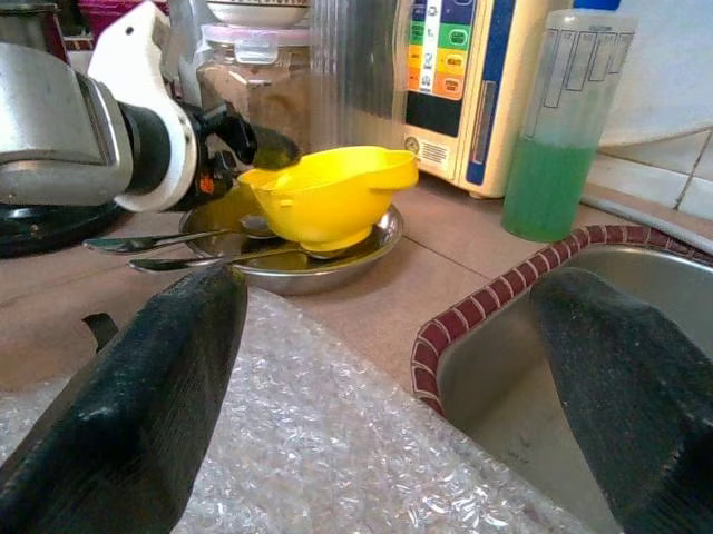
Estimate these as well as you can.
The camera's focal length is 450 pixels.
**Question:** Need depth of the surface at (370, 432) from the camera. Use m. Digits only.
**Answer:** 0.182

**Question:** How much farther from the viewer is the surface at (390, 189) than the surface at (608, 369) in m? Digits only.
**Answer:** 0.226

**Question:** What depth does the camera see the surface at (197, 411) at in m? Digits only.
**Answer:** 0.072

